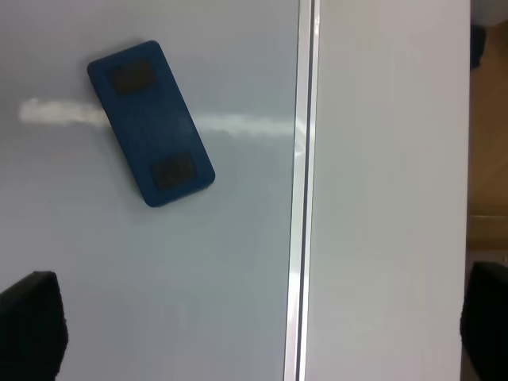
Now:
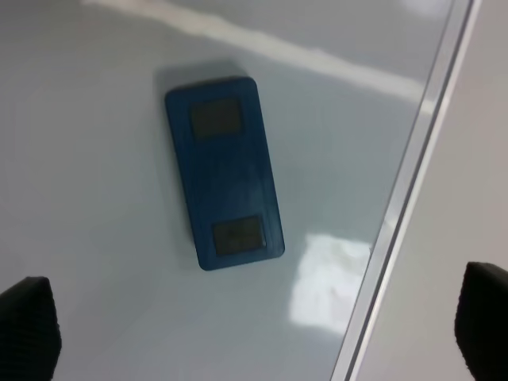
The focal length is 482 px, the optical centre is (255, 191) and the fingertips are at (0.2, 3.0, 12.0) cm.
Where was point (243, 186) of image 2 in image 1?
[168, 129]
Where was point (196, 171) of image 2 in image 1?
[126, 123]
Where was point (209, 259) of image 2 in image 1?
[153, 196]
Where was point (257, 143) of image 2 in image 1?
[171, 90]
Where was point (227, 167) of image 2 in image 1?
[151, 115]
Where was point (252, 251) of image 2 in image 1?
[188, 181]
